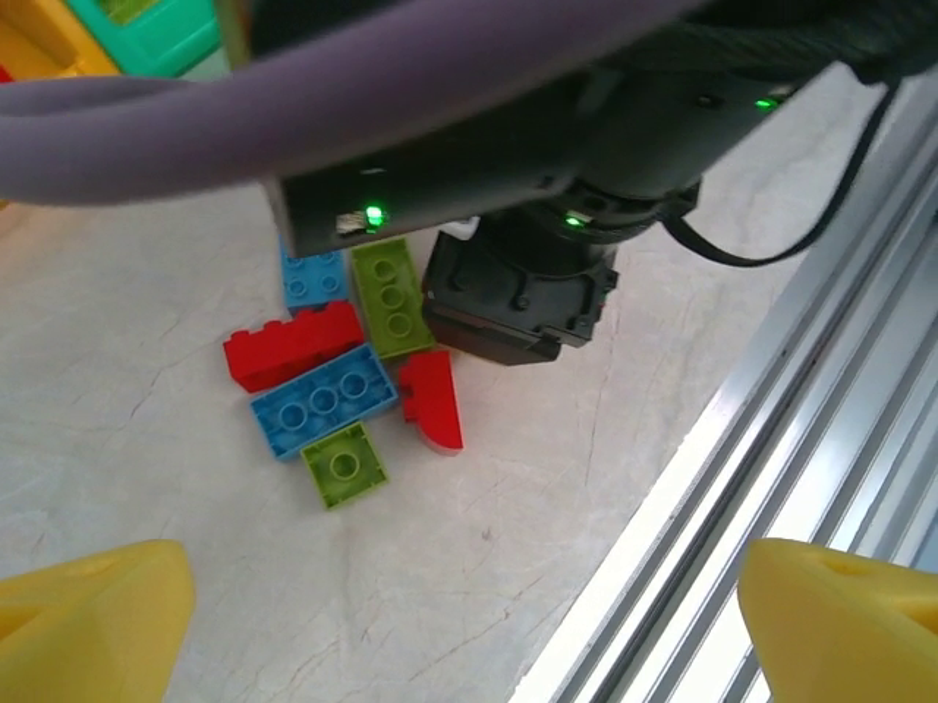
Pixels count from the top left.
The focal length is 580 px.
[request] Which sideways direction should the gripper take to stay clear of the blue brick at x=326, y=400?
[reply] Right
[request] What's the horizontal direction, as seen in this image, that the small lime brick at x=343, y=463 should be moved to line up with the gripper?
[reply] Right
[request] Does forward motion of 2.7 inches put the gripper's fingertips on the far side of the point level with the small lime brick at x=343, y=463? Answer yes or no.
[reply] No
